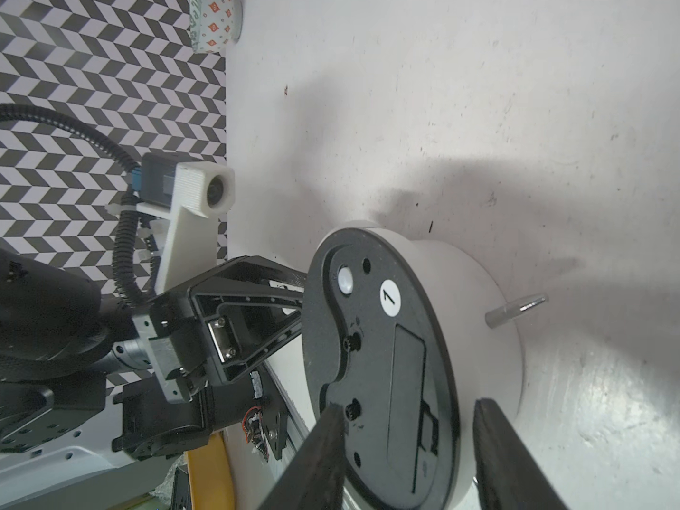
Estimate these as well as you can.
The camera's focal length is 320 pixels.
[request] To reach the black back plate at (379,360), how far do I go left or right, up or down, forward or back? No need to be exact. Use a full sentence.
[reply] To bring the fingertips to the black back plate at (379,360), the gripper must move 0 cm to the left, 0 cm up and 2 cm forward.
